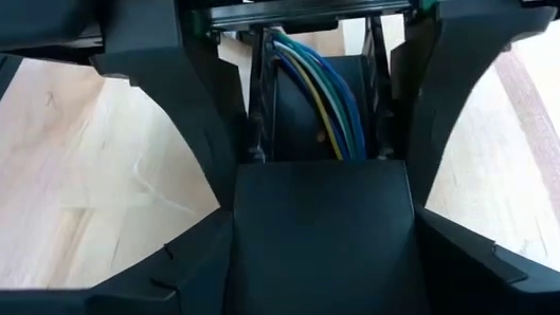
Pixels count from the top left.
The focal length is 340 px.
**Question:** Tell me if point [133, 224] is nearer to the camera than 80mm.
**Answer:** No

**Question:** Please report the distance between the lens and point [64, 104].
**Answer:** 184mm

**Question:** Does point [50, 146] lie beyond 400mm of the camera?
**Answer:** No

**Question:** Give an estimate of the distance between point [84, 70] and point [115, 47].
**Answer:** 136mm

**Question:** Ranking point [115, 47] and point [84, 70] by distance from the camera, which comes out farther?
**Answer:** Point [84, 70]

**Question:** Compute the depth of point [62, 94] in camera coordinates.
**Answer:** 187mm

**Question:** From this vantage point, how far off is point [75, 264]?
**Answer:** 137mm

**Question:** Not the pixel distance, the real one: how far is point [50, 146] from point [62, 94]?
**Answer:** 33mm

